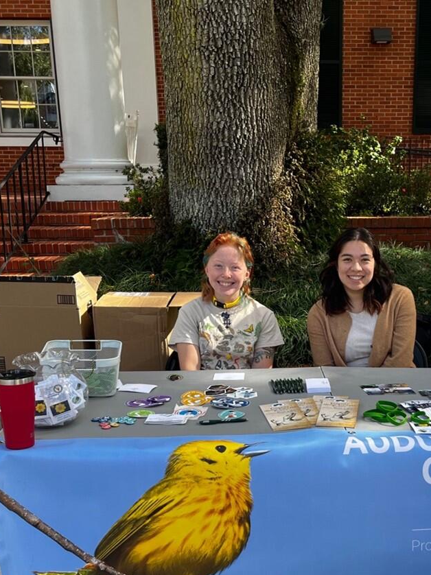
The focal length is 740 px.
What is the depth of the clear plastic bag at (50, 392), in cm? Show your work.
Opposite edges: (40, 351), (66, 424)
Actual size ≈ 25.6 cm
Size in pixels = √((66 − 40)² + (424 − 351)²) = 77 px
Distance from the camera = focal length × actual size ÷ size in pixels = 740 × 25.6 ÷ 77 = 246.0 cm
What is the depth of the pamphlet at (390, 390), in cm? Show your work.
Opposite edges: (362, 390), (412, 388)
Actual size ≈ 19.3 cm
Size in pixels = √((412 − 362)² + (390 − 388)²) = 50 px
Distance from the camera = focal length × actual size ÷ size in pixels = 740 × 19.3 ÷ 50 = 285.6 cm
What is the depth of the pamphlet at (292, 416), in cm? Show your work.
Opposite edges: (264, 416), (318, 409)
Actual size ≈ 18.7 cm
Size in pixels = √((318 − 264)² + (416 − 409)²) = 54 px
Distance from the camera = focal length × actual size ÷ size in pixels = 740 × 18.7 ÷ 54 = 256.3 cm
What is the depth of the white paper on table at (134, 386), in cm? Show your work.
Opposite edges: (117, 383), (155, 388)
Actual size ≈ 14.6 cm
Size in pixels = √((155 − 117)² + (388 − 383)²) = 38 px
Distance from the camera = focal length × actual size ÷ size in pixels = 740 × 14.6 ÷ 38 = 284.3 cm
